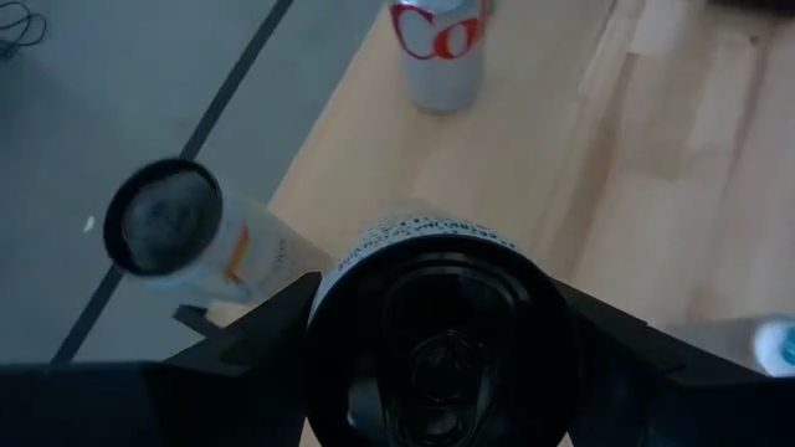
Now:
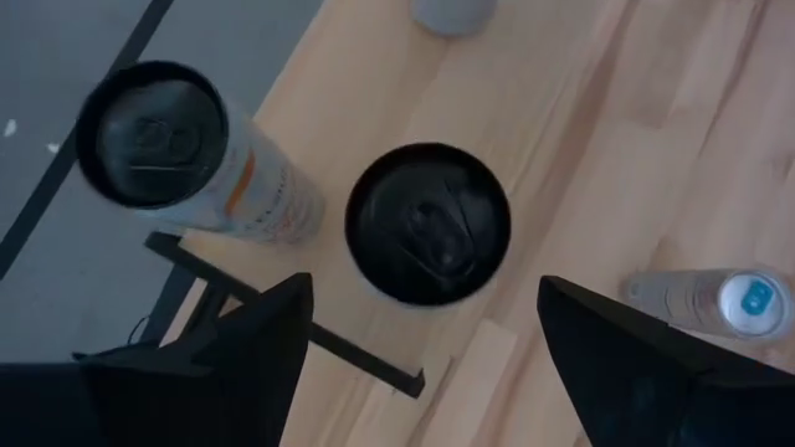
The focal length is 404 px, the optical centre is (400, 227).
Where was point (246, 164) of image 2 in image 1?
[241, 238]
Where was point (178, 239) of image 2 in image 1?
[203, 311]
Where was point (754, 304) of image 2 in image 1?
[792, 352]
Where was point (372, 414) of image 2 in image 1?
out of view
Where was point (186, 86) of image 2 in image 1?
[193, 177]
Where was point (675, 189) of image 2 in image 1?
[701, 235]
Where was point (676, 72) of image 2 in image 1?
[683, 121]
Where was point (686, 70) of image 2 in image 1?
[693, 117]
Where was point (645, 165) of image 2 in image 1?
[664, 213]
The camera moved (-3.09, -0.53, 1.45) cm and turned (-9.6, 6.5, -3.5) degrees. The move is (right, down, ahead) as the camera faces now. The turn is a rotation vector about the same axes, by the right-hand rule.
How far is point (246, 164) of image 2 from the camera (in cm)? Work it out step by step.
Same point in image 1: (241, 238)
Lens distortion: small
Corrected for the turn = (241, 238) rotated by (9.6, -6.5, 3.5) degrees = (185, 157)
Shift in x = 185 − 246 = -61 px
Pixels from centre = 185 − 400 = -215 px
Depth = (focal length × move right − pixels from centre × move ahead) / shift = (404 × (-3.09) − (-215) × 1.45) / (-61) = (-1248.36 − (-311.75)) / (-61) = -936.61 / (-61) = 15.4 cm
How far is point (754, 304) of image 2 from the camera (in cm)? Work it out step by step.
Same point in image 1: (792, 352)
Lens distortion: small
Corrected for the turn = (792, 352) rotated by (9.6, -6.5, 3.5) degrees = (694, 292)
Shift in x = 694 − 754 = -60 px
Pixels from centre = 694 − 400 = 294 px
Depth = (focal length × move right − pixels from centre × move ahead) / shift = (404 × (-3.09) − 294 × 1.45) / (-60) = (-1248.36 − 426.3) / (-60) = -1674.66 / (-60) = 27.9 cm
